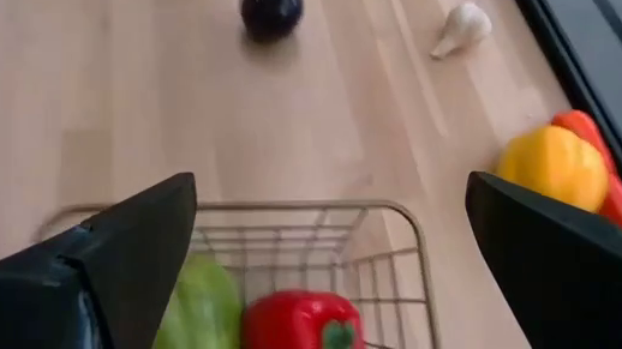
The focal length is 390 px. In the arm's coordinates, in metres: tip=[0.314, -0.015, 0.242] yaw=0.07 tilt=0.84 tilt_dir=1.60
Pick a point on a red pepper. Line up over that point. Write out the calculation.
Red pepper: at (295, 319)
Going straight down, the gripper lands at: (288, 292)
Error right in the image ≈ 0.001 m
Error up in the image ≈ -0.023 m
Image right, in the arm's axes = (cos(yaw), sin(yaw)) = (cos(0.07), sin(0.07)) = (0.998, 0.070)
Image up, in the arm's axes = (-sin(yaw), cos(yaw)) = (-0.070, 0.998)
Move = error right × image right + error up × image up = 0.001 × (0.998, 0.070) + (-0.023) × (-0.070, 0.998) = (0.003, -0.023) m
Target = tip + move = (0.314, -0.015) + (0.003, -0.023) = (0.317, -0.038) m
Distance to move = √(0.003² + (-0.023)²) = 0.023 m
Already lined up (within 0.02 m)? 0.023 ≥ 0.02, so no
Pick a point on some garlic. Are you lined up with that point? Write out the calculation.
Garlic: at (468, 24)
Going straight down, the gripper lands at: (288, 292)
Error right in the image ≈ 0.186 m
Error up in the image ≈ 0.259 m
Image right, in the arm's axes = (cos(yaw), sin(yaw)) = (cos(0.07), sin(0.07)) = (0.998, 0.070)
Image up, in the arm's axes = (-sin(yaw), cos(yaw)) = (-0.070, 0.998)
Move = error right × image right + error up × image up = 0.186 × (0.998, 0.070) + 0.259 × (-0.070, 0.998) = (0.167, 0.272) m
Target = tip + move = (0.314, -0.015) + (0.167, 0.272) = (0.481, 0.257) m
Distance to move = √(0.167² + 0.272²) = 0.319 m
Lined up (within 0.02 m)? 0.319 ≥ 0.02, so no
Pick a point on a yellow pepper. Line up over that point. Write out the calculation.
Yellow pepper: at (551, 162)
Going straight down, the gripper lands at: (288, 292)
Error right in the image ≈ 0.212 m
Error up in the image ≈ 0.094 m
Image right, in the arm's axes = (cos(yaw), sin(yaw)) = (cos(0.07), sin(0.07)) = (0.998, 0.070)
Image up, in the arm's axes = (-sin(yaw), cos(yaw)) = (-0.070, 0.998)
Move = error right × image right + error up × image up = 0.212 × (0.998, 0.070) + 0.094 × (-0.070, 0.998) = (0.205, 0.109) m
Target = tip + move = (0.314, -0.015) + (0.205, 0.109) = (0.519, 0.094) m
Distance to move = √(0.205² + 0.109²) = 0.232 m
Already lined up (within 0.02 m)? 0.232 ≥ 0.02, so no
